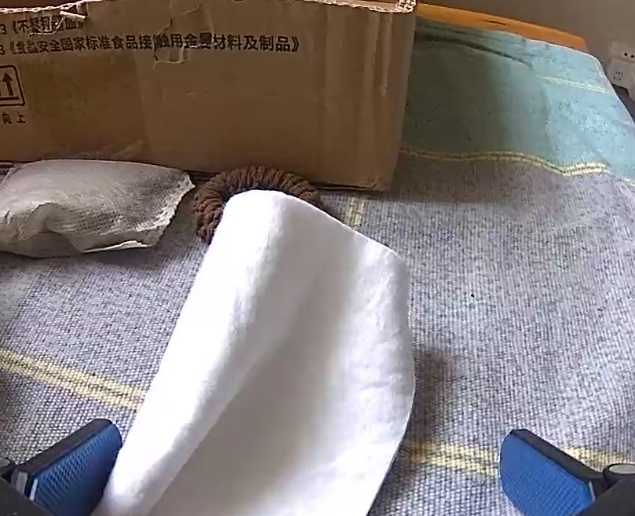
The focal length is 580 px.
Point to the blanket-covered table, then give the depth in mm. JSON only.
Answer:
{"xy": [529, 261], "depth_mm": 204}

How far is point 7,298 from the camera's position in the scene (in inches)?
7.32

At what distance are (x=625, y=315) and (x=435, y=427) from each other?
84 mm

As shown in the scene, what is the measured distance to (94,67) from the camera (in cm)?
20.3

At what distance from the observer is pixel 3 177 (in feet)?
0.790

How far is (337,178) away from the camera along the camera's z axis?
0.222 metres

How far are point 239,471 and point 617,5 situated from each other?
49.69 inches

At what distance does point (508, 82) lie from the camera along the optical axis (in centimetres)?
32.2

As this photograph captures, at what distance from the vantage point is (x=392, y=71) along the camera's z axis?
190mm

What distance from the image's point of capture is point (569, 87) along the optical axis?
333mm

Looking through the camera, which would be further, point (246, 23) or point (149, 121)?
point (149, 121)

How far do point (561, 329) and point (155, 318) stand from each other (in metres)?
0.133

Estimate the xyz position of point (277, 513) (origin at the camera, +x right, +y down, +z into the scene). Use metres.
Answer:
(-0.009, 0.055, 0.117)

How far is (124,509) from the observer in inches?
4.16

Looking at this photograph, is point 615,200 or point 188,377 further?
point 615,200

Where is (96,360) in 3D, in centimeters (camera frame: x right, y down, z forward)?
(-6.8, 3.1, 16.8)

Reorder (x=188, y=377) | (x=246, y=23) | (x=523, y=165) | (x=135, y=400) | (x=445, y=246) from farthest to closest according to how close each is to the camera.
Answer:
1. (x=523, y=165)
2. (x=445, y=246)
3. (x=246, y=23)
4. (x=135, y=400)
5. (x=188, y=377)

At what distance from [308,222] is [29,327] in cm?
10.8
